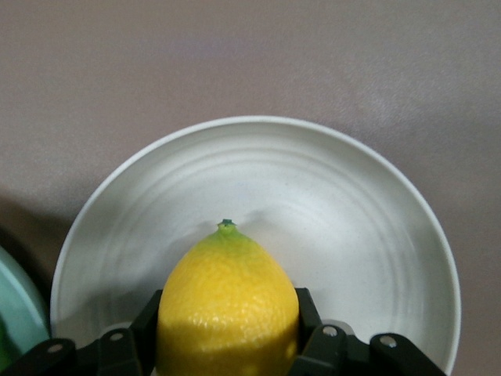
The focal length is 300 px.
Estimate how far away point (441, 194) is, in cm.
16.1
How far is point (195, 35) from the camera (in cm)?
15.4
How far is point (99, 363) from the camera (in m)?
0.093
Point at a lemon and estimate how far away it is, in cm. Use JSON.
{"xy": [228, 309], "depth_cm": 11.0}
